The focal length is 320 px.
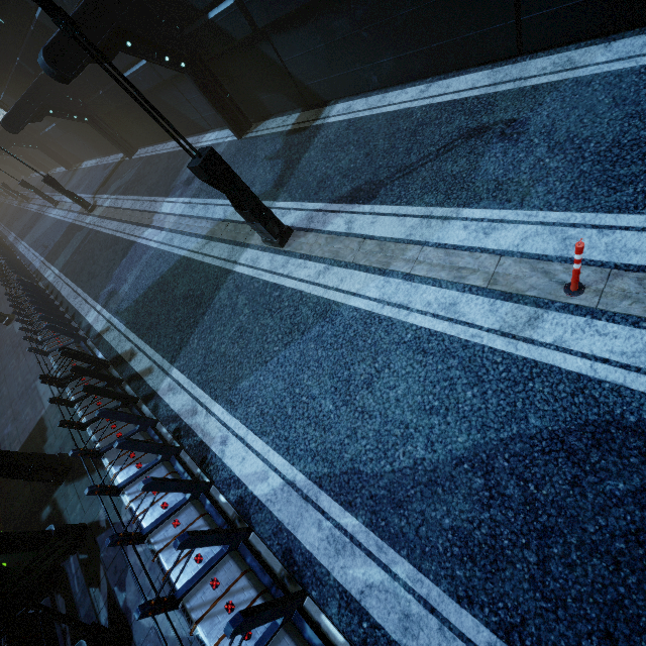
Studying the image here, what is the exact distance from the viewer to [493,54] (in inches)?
257

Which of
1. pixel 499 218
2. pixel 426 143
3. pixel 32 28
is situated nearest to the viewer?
pixel 499 218

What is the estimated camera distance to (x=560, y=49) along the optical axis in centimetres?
589

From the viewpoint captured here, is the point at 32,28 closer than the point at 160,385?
No

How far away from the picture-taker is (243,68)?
10070 mm

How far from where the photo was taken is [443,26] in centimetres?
651

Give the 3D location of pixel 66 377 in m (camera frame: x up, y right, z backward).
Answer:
(-1.51, -7.18, -9.03)

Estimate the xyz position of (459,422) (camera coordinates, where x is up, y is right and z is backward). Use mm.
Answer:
(-1260, 1733, -4094)

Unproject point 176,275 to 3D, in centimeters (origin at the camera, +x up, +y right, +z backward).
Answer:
(147, -451, -992)

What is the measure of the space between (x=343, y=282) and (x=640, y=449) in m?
4.53

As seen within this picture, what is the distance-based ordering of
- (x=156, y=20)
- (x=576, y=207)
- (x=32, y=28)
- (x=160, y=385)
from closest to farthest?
(x=576, y=207), (x=160, y=385), (x=156, y=20), (x=32, y=28)

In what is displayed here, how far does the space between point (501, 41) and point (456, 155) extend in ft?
8.22

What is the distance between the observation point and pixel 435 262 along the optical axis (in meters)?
5.28

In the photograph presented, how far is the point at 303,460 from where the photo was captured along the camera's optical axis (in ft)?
16.4

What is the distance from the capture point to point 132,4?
866 centimetres

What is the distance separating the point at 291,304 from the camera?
21.9 feet

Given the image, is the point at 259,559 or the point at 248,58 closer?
the point at 259,559

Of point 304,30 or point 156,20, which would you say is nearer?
point 304,30

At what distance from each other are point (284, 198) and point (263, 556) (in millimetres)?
7770

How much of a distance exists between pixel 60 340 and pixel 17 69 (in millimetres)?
17810

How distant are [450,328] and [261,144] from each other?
944cm

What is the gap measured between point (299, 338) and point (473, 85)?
6.35 meters

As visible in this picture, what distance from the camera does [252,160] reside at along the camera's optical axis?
10.6m
